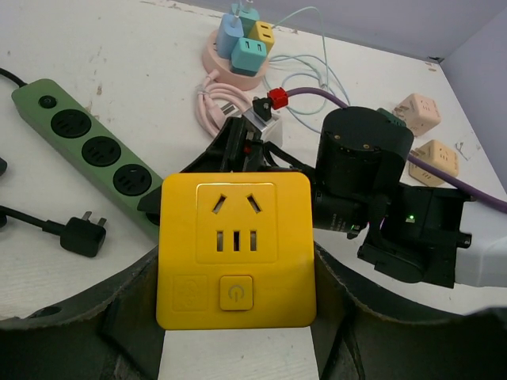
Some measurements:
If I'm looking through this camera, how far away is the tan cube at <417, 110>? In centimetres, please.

The estimated depth of the tan cube at <417, 110> from the camera is 55.7 cm.

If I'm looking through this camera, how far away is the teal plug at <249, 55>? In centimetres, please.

The estimated depth of the teal plug at <249, 55> from the camera is 41.8 cm.

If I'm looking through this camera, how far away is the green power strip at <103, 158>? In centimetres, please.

The estimated depth of the green power strip at <103, 158> from the camera is 31.9 cm.

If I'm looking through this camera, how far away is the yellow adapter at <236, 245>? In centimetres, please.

The estimated depth of the yellow adapter at <236, 245> from the camera is 11.5 cm.

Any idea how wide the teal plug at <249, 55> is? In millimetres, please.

The teal plug at <249, 55> is roughly 45 mm across.

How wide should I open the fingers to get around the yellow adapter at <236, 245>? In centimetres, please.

The real width of the yellow adapter at <236, 245> is roughly 5.6 cm.

